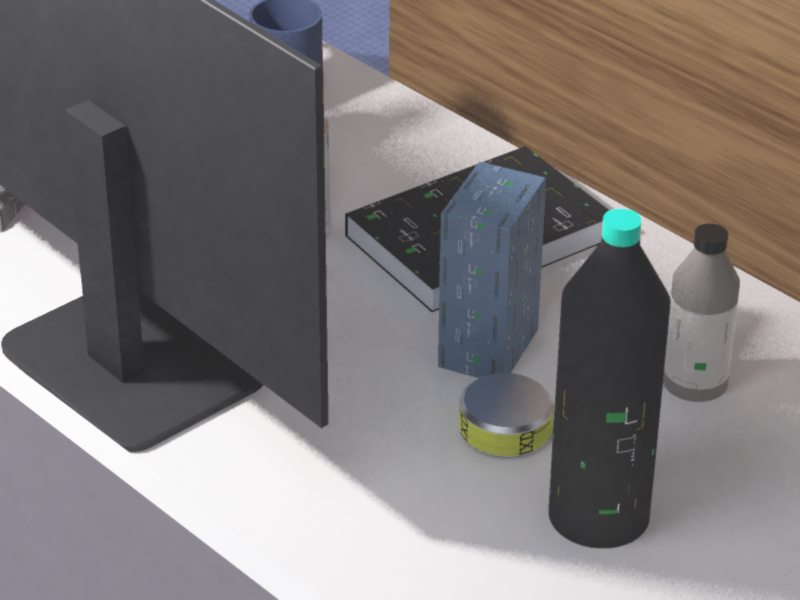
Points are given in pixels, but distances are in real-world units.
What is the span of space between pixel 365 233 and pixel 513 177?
0.24 metres

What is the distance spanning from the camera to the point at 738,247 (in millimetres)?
2534

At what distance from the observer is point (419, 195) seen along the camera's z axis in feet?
7.59

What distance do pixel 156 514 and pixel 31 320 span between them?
699 millimetres

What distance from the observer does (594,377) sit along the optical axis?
6.013 feet

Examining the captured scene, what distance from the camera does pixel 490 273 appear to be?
2.05 m

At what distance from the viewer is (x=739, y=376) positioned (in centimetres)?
212.9

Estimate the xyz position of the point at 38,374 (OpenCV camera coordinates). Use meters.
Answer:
(-0.334, 0.069, 2.109)

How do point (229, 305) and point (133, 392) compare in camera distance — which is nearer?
point (229, 305)

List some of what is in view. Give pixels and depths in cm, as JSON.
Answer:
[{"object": "bottle", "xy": [702, 319], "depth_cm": 204.2}]

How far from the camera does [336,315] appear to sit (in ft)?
7.22

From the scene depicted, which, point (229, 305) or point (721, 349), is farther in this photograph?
point (721, 349)

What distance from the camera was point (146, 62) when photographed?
188.3cm

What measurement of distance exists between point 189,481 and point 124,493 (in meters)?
0.47

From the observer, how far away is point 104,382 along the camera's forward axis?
2100 millimetres

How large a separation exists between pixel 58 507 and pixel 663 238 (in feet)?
2.88

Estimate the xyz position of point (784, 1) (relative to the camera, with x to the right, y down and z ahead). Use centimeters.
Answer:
(39.3, -30.5, 233.0)

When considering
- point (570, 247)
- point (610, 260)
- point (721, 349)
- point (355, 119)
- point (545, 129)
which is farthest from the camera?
point (545, 129)
